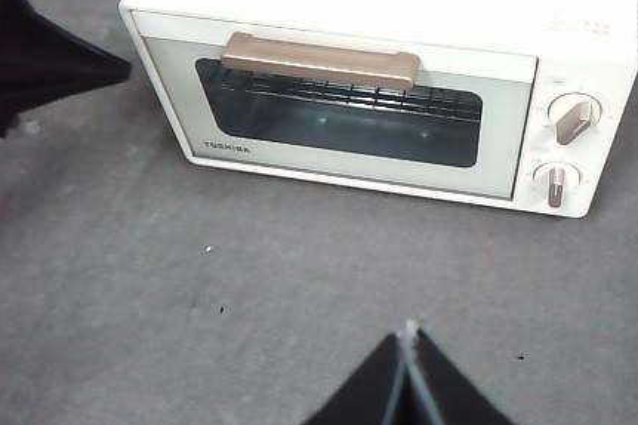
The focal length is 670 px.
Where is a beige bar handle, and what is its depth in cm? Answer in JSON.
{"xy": [253, 54], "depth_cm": 45.3}
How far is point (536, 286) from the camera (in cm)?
57.0
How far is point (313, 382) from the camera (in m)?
0.52
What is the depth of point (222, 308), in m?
0.55
